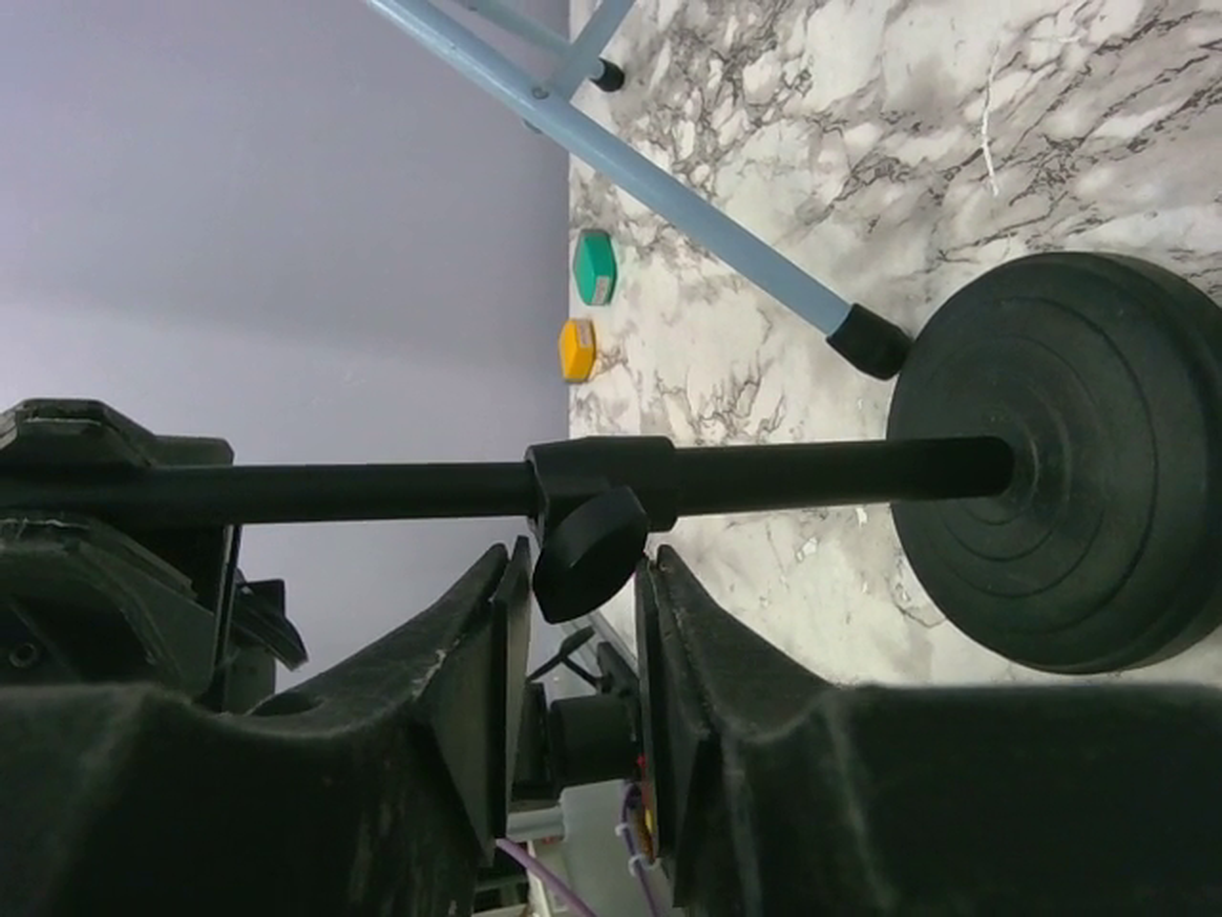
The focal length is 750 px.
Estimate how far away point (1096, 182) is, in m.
0.19
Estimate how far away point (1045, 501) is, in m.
0.19
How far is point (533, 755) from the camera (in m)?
0.51
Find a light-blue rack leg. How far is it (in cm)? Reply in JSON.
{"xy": [863, 335], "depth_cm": 25.5}
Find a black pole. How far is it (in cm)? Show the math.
Position in the image: (736, 478)
Opposite edges: (844, 444), (846, 503)
Size in pixels = sqrt((846 - 844)^2 + (503 - 444)^2) = 59 px
Real size ≈ 1.4 cm
Depth = focal length * real size / size in pixels = 750 * 1.4 / 59 = 17.8 cm
